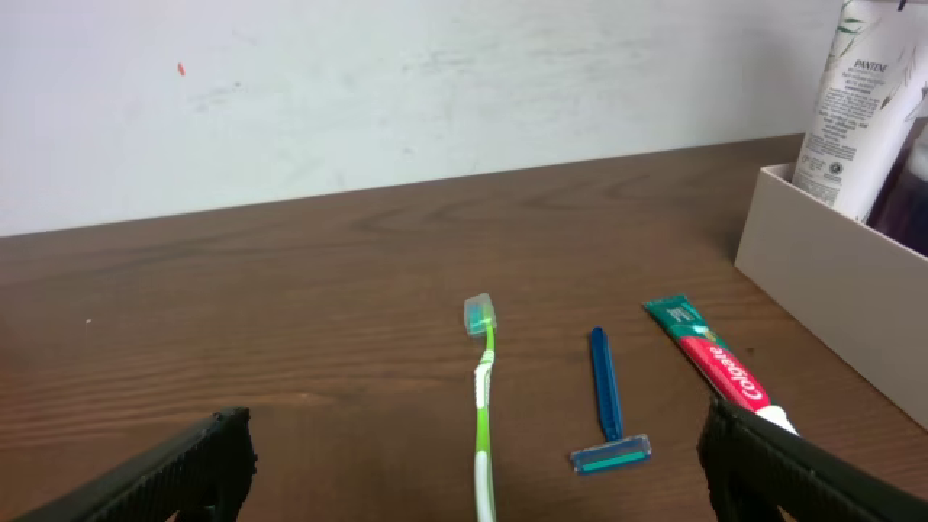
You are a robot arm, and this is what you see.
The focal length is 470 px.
> The toothpaste tube at (672, 311) is on the left or the right of the end effector?
right
> Which way is the green toothbrush at (479, 305) from the fingertips, left or right, and how far? I need it in millimeters. Number only. Positive means right.
10
> How far forward must the end effector still travel before its fingertips draw even with the green toothbrush at (479, 305)? I need it in millimeters. Number only.
251
> how far in front of the tool tip is the toothpaste tube at (672, 311), along the approach
I need it in millimeters. Number only.
229
